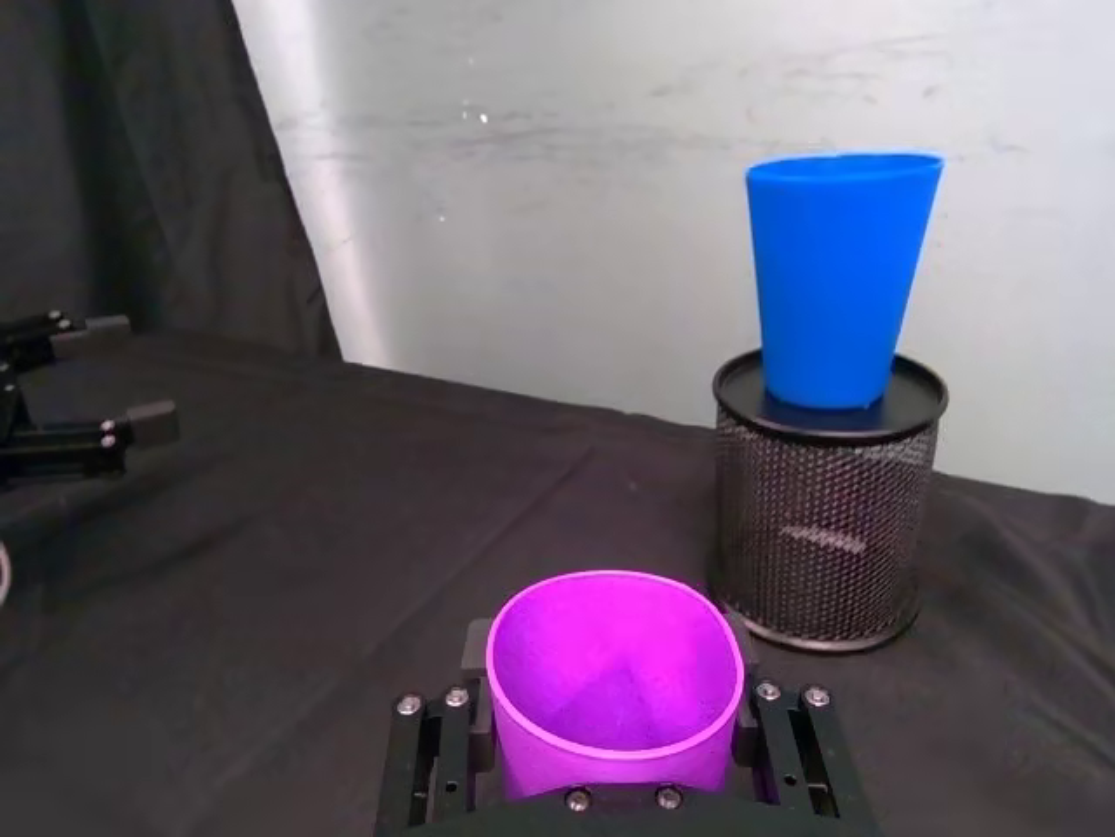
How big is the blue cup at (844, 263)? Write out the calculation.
Actual size ≈ 9.7 cm
Edges: (844, 156), (844, 408)
Apparent size = 408 - 156 = 252 px
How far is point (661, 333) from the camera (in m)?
0.771
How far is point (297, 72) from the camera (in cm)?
87.9
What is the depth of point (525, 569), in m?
0.335
